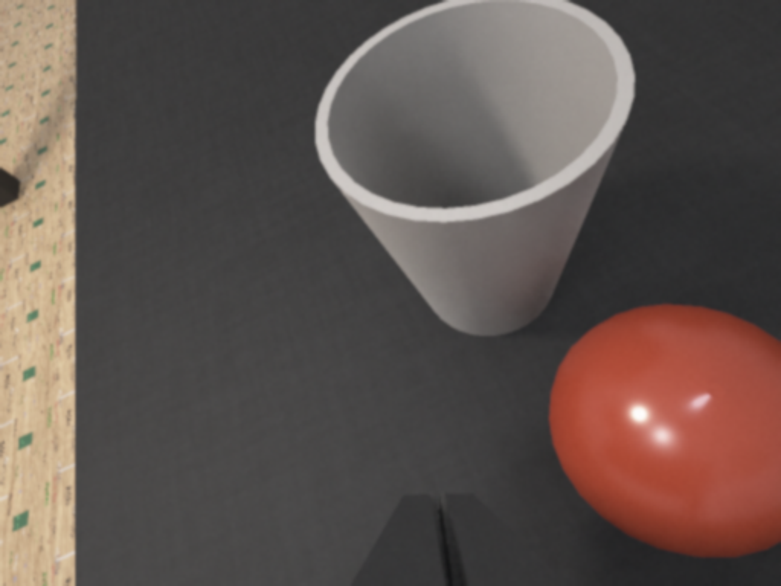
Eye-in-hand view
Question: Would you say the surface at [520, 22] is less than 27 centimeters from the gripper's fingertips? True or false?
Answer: true

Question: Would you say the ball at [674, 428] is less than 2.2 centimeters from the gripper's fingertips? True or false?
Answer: false

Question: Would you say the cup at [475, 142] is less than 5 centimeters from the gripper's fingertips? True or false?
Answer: false

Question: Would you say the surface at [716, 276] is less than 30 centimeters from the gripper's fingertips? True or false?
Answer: true

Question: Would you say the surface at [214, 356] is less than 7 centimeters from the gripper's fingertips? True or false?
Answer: false

